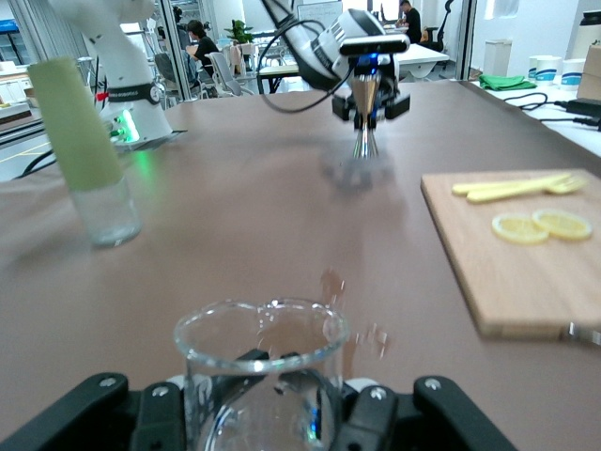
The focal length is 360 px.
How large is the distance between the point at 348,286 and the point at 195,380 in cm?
28.8

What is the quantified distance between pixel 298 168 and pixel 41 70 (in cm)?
41.8

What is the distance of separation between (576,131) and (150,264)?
85.2cm

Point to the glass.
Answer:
(259, 362)

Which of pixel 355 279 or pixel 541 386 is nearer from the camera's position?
pixel 541 386

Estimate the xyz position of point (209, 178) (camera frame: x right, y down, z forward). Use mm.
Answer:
(-178, -92, 694)

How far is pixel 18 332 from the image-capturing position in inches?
14.13

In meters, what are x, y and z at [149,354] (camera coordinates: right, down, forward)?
(-0.135, 0.113, 0.318)

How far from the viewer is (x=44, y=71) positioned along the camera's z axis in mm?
398

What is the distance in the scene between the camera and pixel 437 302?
0.34 metres

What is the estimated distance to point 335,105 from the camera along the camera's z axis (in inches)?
25.74

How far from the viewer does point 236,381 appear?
0.308 ft

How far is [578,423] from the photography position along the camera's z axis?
23.3 centimetres

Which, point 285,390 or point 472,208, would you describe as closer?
point 285,390

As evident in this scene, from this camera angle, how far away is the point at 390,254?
421 millimetres

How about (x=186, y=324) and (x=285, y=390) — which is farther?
(x=186, y=324)

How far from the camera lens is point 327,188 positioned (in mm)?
606

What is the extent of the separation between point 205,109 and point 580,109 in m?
1.18
